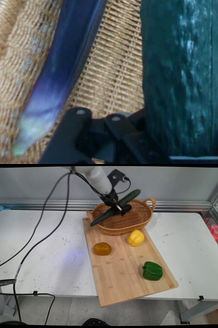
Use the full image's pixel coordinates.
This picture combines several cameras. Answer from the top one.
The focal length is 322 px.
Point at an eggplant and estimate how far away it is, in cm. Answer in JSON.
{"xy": [68, 48], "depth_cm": 27.9}
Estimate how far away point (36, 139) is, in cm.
26.5
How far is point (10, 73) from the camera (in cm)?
27.8
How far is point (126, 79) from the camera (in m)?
0.302
